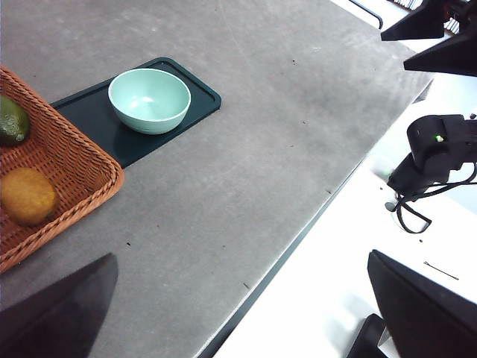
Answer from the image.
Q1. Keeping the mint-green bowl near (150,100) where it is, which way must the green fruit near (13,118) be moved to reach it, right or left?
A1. Right.

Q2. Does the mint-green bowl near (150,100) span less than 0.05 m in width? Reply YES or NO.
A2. NO.

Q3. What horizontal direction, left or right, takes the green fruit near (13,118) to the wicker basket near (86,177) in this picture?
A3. Right.

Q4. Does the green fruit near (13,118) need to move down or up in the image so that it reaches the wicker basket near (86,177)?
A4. Down.

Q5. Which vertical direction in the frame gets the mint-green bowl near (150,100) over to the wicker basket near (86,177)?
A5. Down.

